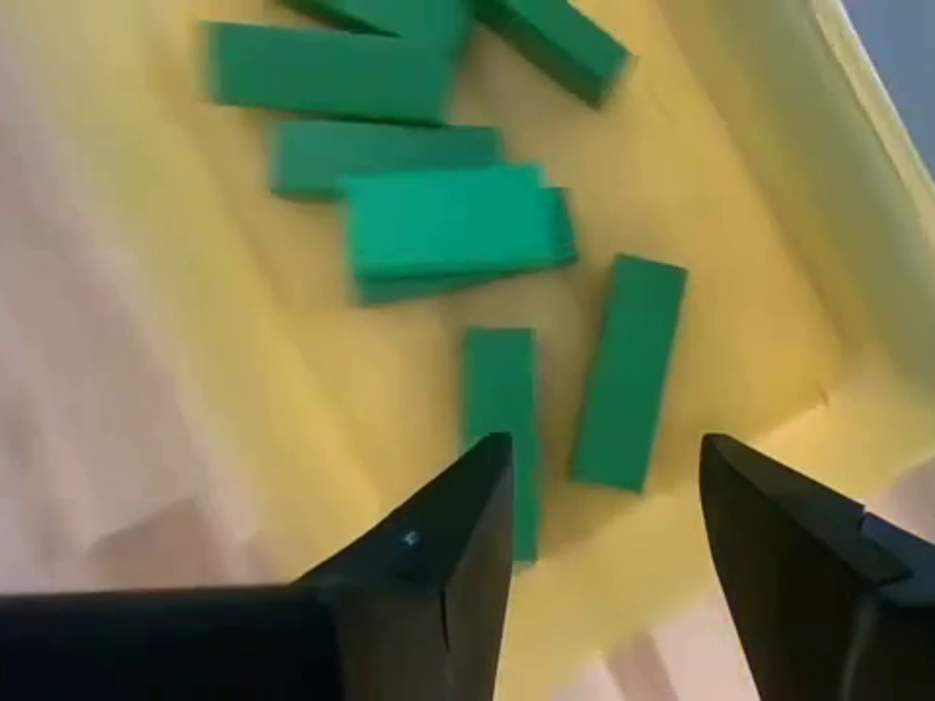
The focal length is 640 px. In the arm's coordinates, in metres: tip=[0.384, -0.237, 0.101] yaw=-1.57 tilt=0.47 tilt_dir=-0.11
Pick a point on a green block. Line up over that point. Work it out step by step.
Green block: pixel (618, 429)
Spot straight below the gripper: (580, 440)
Gap right in the image ≈ 0.011 m
Gap up in the image ≈ 0.004 m
Image right, in the arm's axes = (cos(yaw), sin(yaw)) = (cos(-1.57), sin(-1.57)) = (0.001, -1.000)
Image up, in the arm's axes = (-sin(yaw), cos(yaw)) = (1.000, 0.001)
Move = gap right * image right + gap up * image up = 0.011 * (0.001, -1.000) + 0.004 * (1.000, 0.001) = (0.004, -0.011) m
Goal = tip + move = (0.384, -0.237) + (0.004, -0.011) = (0.388, -0.248) m
Distance to move = sqrt(0.004^2 + (-0.011)^2) = 0.012 m
Lined up before moving (within 0.02 m)? 0.012 < 0.02, so yes
